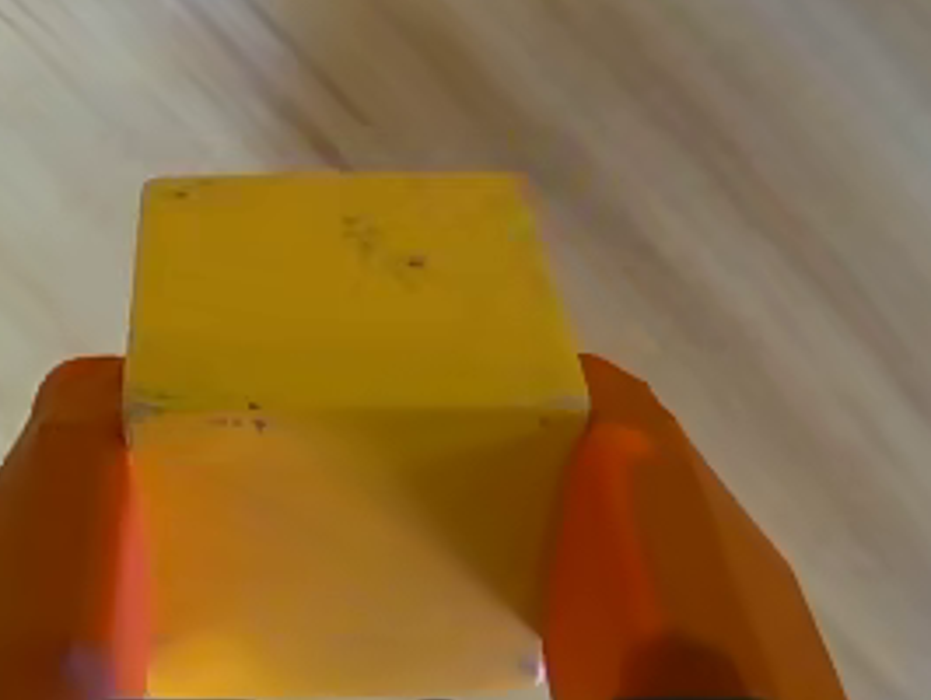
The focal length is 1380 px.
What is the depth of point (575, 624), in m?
0.123
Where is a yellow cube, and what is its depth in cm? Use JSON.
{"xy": [358, 393], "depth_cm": 12.0}
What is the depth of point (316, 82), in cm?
19.5
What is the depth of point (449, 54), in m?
0.191
